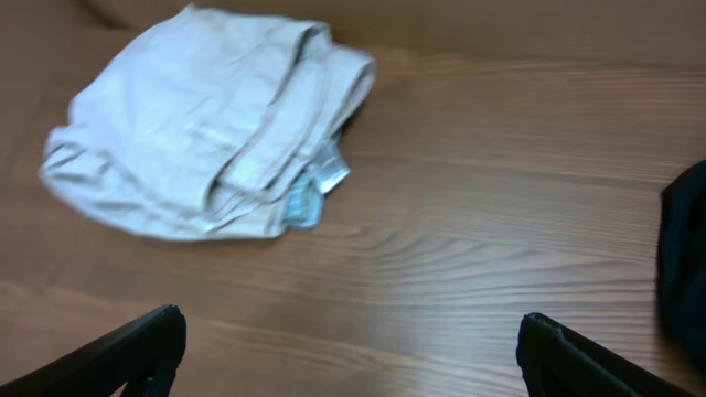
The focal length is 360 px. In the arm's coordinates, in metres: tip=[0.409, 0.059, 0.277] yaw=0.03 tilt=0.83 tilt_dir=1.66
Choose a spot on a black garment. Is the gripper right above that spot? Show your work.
Black garment: pixel (682, 229)
Spot straight below the gripper: (372, 335)
Offset right in the picture ~ 0.316 m
Offset up in the picture ~ 0.101 m
Picture right, in the arm's axes = (cos(yaw), sin(yaw)) = (cos(0.03), sin(0.03)) = (1.000, 0.030)
Picture up, in the arm's axes = (-sin(yaw), cos(yaw)) = (-0.030, 1.000)
Move = offset right * picture right + offset up * picture up = 0.316 * (1.000, 0.030) + 0.101 * (-0.030, 1.000) = (0.313, 0.110) m
New position = tip + move = (0.409, 0.059) + (0.313, 0.110) = (0.722, 0.169) m
Distance to move = sqrt(0.313**2 + 0.110**2) = 0.332 m
Lined up (within 0.02 m)? 0.332 >= 0.02, so no
